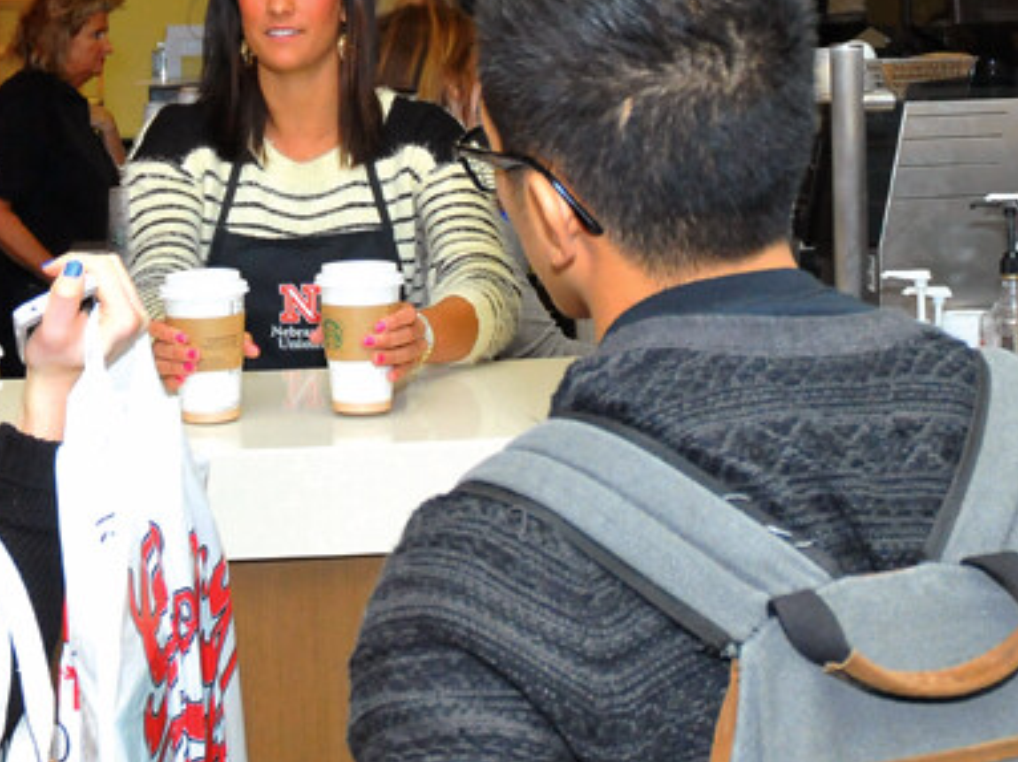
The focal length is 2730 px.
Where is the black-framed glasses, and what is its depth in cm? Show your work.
Pixel: (509, 160)
Edge pixels: (458, 142), (602, 224)
Apparent span = sqrt((602 - 458)^2 + (224 - 142)^2) = 166 px
Physical span ≈ 9.4 cm
Depth = focal length * physical span / apparent span = 2730 * 9.4 / 166 = 154.6 cm
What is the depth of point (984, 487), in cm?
135.8
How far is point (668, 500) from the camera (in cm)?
133.7
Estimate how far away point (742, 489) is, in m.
1.347
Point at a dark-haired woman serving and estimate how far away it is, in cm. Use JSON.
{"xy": [314, 163], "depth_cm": 279.0}
